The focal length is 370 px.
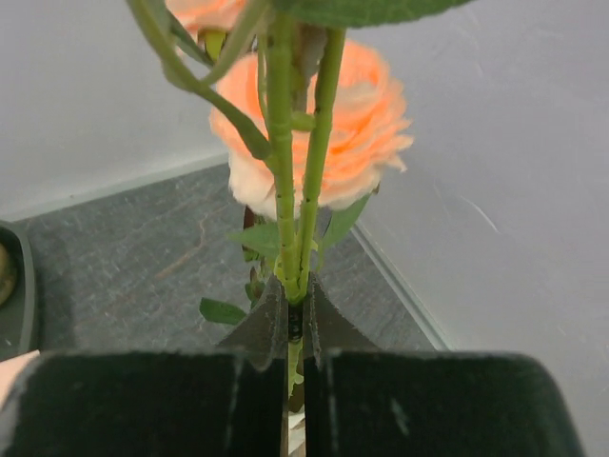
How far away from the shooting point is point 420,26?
404 mm

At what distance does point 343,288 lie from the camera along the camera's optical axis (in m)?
0.531

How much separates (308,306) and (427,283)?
0.467m

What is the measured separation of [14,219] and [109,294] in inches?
7.65

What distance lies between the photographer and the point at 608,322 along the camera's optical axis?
338 millimetres

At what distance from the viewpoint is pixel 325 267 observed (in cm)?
54.8

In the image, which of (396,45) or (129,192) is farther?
(129,192)

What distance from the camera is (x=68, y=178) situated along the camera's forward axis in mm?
544

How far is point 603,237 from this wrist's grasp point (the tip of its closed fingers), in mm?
312

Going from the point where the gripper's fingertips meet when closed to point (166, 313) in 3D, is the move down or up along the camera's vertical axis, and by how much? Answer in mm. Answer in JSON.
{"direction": "down", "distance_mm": 87}

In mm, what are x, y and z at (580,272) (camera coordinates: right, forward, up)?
(260, 344, -40)

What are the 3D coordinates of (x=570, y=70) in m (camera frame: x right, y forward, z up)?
(0.216, 0.297, 0.128)

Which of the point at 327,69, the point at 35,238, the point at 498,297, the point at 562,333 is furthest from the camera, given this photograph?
the point at 35,238

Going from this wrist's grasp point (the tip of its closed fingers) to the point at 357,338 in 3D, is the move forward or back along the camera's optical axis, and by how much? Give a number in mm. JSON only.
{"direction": "back", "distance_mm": 66}

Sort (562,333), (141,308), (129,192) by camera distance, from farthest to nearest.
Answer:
(129,192), (141,308), (562,333)

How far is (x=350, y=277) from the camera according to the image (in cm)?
54.2

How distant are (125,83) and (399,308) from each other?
47.8 cm

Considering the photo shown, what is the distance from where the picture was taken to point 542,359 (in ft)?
1.350

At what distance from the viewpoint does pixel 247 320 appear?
0.096 m

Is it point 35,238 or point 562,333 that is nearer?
point 562,333

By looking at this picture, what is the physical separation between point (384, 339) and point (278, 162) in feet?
1.480

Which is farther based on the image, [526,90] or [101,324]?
[101,324]

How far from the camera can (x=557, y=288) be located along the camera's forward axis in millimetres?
370

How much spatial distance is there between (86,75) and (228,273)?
30.6cm

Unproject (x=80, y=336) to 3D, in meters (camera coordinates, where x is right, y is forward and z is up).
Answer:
(-0.267, 0.444, -0.129)

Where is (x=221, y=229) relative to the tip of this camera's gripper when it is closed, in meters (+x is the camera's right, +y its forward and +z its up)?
(-0.120, 0.412, 0.020)
